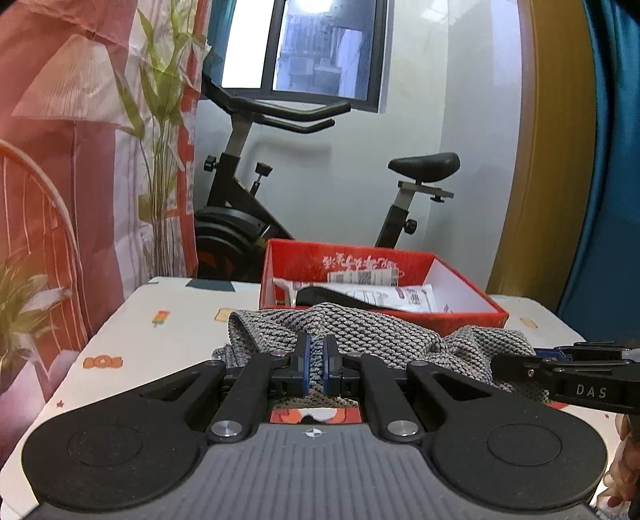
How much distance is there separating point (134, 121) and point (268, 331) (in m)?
0.497

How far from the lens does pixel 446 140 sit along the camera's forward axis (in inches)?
43.32

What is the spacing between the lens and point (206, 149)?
1.105 metres

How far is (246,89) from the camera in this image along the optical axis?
3.783 ft

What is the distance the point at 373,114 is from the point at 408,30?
1.520 ft

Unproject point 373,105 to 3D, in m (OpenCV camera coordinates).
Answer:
(0.269, -0.748, 1.200)

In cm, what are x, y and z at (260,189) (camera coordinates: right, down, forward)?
(-22.4, -33.1, 119.5)

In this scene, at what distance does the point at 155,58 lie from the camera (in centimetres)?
40.8

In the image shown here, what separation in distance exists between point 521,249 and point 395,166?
48.1cm

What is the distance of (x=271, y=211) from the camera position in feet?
4.021

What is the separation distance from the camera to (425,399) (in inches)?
2.98

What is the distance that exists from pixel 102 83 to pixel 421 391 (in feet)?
1.647

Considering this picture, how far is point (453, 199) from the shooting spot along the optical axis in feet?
3.459

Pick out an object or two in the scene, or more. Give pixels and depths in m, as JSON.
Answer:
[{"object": "grey knit cloth", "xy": [371, 332], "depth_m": 0.162}, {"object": "box", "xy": [472, 318], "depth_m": 0.313}]

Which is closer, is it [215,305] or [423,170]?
[215,305]

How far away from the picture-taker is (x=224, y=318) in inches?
19.12

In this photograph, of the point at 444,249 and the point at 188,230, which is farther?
the point at 444,249

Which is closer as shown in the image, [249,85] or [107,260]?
[107,260]
